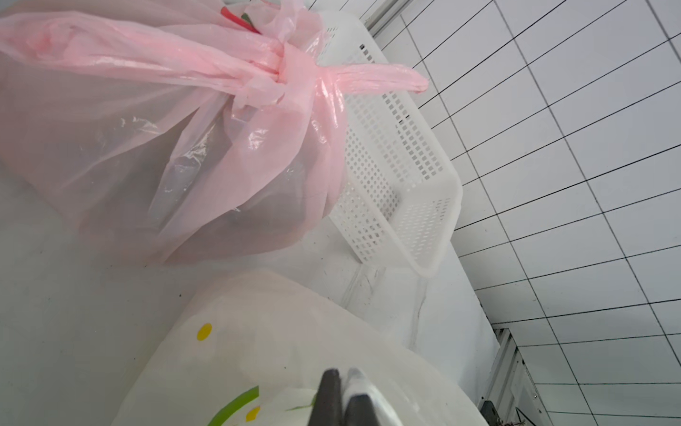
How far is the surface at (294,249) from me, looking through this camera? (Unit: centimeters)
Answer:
The camera is 40.9 cm from the surface at (294,249).
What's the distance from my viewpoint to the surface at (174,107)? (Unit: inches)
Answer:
Its depth is about 7.9 in.
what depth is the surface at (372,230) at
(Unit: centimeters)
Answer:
About 39.2 cm.
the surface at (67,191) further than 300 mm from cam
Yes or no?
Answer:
No.
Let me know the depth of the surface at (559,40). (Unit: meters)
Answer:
Approximately 0.544 m.
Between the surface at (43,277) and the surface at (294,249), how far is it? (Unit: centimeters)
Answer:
~23.8 cm
